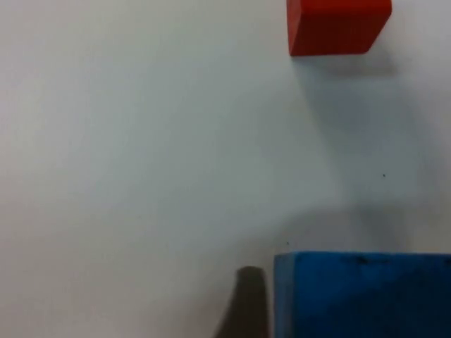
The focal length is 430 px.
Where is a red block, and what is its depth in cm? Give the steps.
Position in the image: (325, 27)
Opposite edges: (288, 28), (382, 28)
Size in the image = 382 − 288 = 94 px
Actual size ≈ 3.2 cm
Depth = focal length × actual size / size in the image = 430 × 3.2 / 94 = 14.6 cm
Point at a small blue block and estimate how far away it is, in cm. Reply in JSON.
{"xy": [332, 295], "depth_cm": 9.3}
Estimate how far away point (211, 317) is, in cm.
14.1
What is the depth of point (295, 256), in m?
0.10
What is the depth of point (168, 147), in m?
0.15
